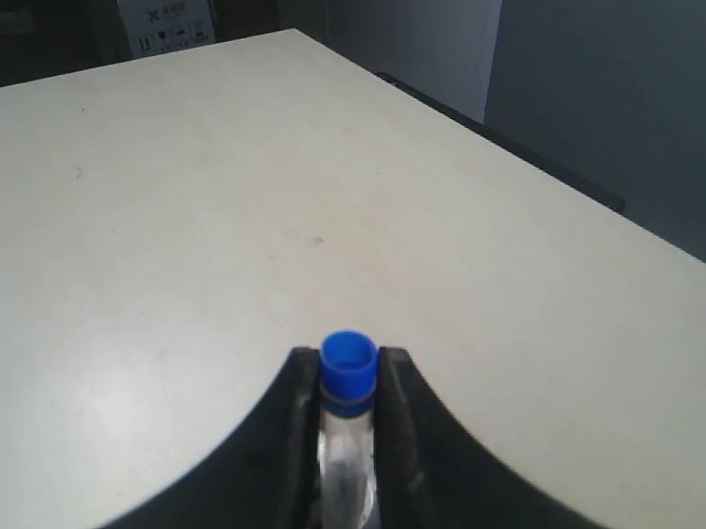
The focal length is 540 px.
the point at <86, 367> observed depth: 28.7 cm.
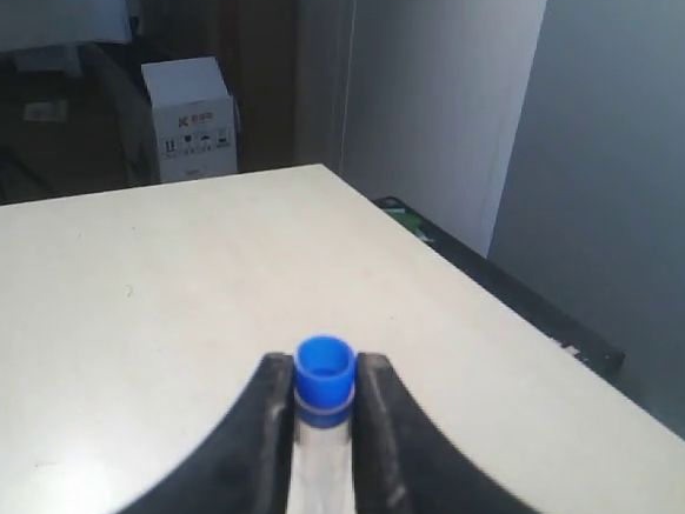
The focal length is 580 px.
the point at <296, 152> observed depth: 174.4 cm.
